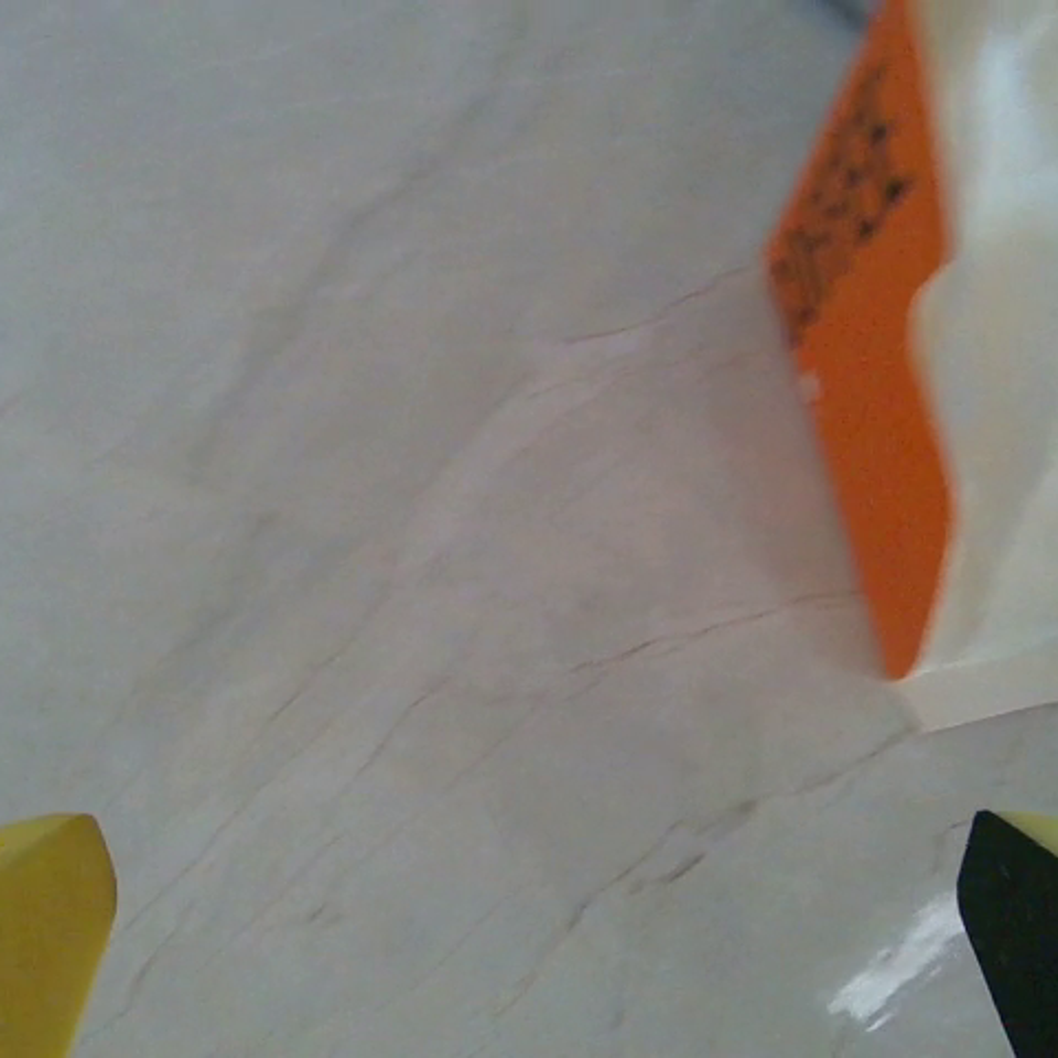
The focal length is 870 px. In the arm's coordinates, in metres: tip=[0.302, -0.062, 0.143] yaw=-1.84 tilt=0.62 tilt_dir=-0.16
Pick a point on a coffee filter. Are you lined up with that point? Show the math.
Coffee filter: at (1030, 331)
Spot straight below the gripper: (575, 748)
Gap right in the image ~ 0.074 m
Gap up in the image ~ 0.070 m
Image right, in the arm's axes = (cos(yaw), sin(yaw)) = (cos(-1.84), sin(-1.84)) = (-0.266, -0.964)
Image up, in the arm's axes = (-sin(yaw), cos(yaw)) = (0.964, -0.266)
Move = gap right * image right + gap up * image up = 0.074 * (-0.266, -0.964) + 0.070 * (0.964, -0.266) = (0.048, -0.090) m
Target = tip + move = (0.302, -0.062) + (0.048, -0.090) = (0.350, -0.152) m
Distance to move = sqrt(0.048**2 + (-0.090)**2) = 0.102 m
Lined up (within 0.02 m)? 0.102 >= 0.02, so no
